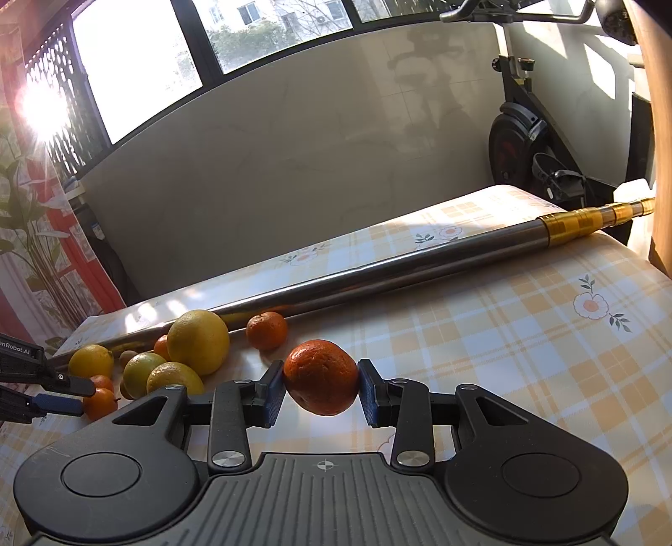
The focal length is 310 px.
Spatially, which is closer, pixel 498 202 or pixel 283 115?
pixel 498 202

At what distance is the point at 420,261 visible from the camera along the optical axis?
0.842ft

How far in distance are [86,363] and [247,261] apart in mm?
1281

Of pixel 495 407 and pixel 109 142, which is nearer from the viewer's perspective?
pixel 495 407

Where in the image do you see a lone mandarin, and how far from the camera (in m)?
(267, 330), 0.255 m

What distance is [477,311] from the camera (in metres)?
0.21

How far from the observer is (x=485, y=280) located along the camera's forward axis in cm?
23.7

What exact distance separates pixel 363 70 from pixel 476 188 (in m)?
0.73

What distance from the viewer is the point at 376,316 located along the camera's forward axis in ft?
0.83

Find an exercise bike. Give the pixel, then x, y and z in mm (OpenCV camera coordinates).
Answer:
(529, 139), at (637, -473, 717)

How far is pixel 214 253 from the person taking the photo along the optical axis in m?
1.52

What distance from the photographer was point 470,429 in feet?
0.22

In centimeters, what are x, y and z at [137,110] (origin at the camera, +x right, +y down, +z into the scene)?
(-100.9, -100.4, 128.5)

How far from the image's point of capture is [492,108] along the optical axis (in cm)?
107.1

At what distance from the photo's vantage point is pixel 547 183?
0.51 m

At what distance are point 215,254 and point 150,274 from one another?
0.46m

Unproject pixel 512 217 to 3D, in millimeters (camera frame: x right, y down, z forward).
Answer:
(223, -89, 311)

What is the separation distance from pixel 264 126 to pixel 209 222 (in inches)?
21.05

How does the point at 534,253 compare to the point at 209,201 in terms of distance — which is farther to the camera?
the point at 209,201

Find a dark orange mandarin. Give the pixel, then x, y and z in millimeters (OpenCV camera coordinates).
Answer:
[321, 376], at (0, 33, 121)
